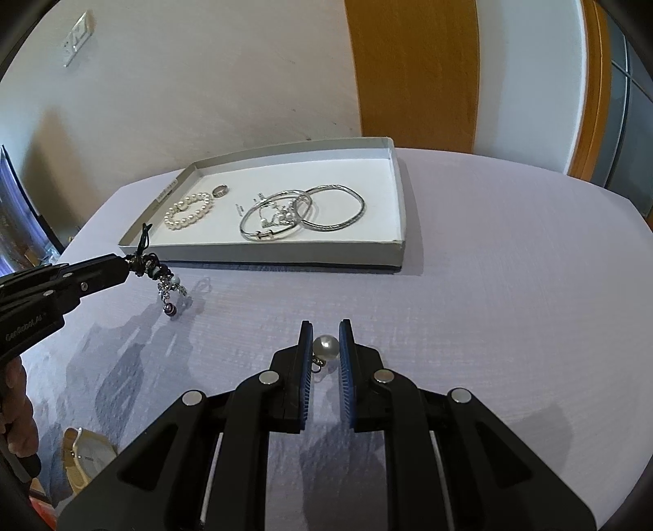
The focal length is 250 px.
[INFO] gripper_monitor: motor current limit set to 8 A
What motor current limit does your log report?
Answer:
The log reports a motor current limit of 8 A.
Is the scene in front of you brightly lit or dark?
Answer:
Bright
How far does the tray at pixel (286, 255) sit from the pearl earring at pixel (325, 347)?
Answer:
8.2 centimetres
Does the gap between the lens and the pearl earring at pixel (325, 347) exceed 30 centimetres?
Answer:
no
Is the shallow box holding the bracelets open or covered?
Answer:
The shallow box is open, with its contents in plain view.
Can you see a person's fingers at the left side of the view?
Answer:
Yes
